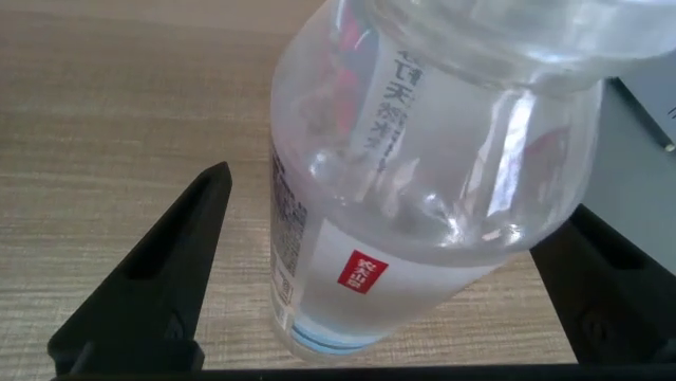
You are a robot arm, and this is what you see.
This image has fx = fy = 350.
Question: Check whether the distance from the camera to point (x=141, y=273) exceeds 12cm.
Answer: No

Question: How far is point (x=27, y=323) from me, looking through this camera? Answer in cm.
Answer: Roughly 15.5cm from the viewpoint.

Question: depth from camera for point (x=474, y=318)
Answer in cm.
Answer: Roughly 19.1cm from the viewpoint.

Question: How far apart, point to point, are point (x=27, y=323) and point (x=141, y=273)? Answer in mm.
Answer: Roughly 134mm.

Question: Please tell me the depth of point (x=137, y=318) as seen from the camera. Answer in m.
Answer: 0.064m or so.

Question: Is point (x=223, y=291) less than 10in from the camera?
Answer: Yes

